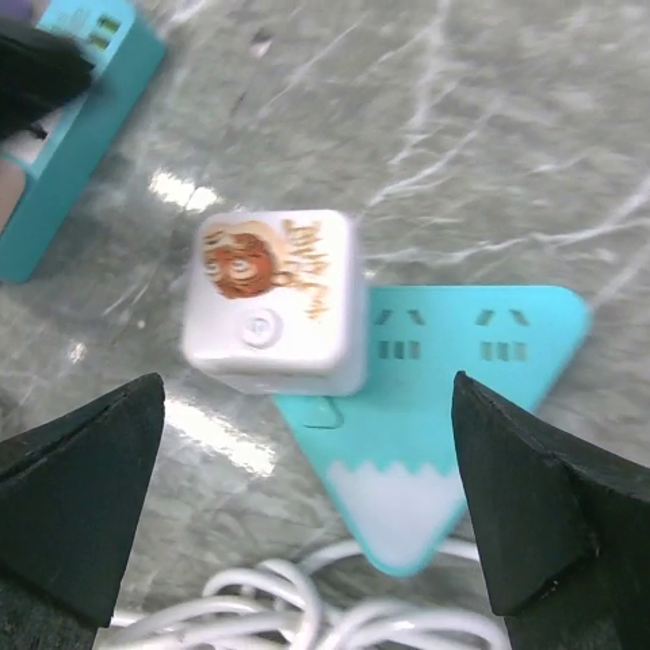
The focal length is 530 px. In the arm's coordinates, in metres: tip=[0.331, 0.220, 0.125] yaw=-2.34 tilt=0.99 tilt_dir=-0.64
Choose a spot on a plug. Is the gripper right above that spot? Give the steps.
Plug: at (275, 312)
Going straight down, the gripper lands at: (326, 386)
Gap right in the picture: about -0.014 m
Gap up in the picture: about 0.024 m
Picture right, in the arm's axes = (cos(yaw), sin(yaw)) = (cos(-2.34), sin(-2.34)) = (-0.696, -0.718)
Picture up, in the arm's axes = (-sin(yaw), cos(yaw)) = (0.718, -0.696)
Move = gap right * picture right + gap up * picture up = -0.014 * (-0.696, -0.718) + 0.024 * (0.718, -0.696) = (0.027, -0.007) m
Target = tip + move = (0.331, 0.220) + (0.027, -0.007) = (0.358, 0.213) m
Distance to move = sqrt(0.027^2 + (-0.007)^2) = 0.028 m
Lined up (within 0.02 m)? 0.028 >= 0.02, so no
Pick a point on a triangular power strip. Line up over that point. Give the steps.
Triangular power strip: at (377, 446)
Going straight down, the gripper lands at: (326, 386)
Gap right in the picture: about 0.013 m
Gap up in the picture: about -0.024 m
Picture right, in the arm's axes = (cos(yaw), sin(yaw)) = (cos(-2.34), sin(-2.34)) = (-0.696, -0.718)
Picture up, in the arm's axes = (-sin(yaw), cos(yaw)) = (0.718, -0.696)
Move = gap right * picture right + gap up * picture up = 0.013 * (-0.696, -0.718) + (-0.024) * (0.718, -0.696) = (-0.026, 0.007) m
Target = tip + move = (0.331, 0.220) + (-0.026, 0.007) = (0.305, 0.227) m
Distance to move = sqrt((-0.026)^2 + 0.007^2) = 0.027 m
Lined up already (within 0.02 m)? 0.027 >= 0.02, so no
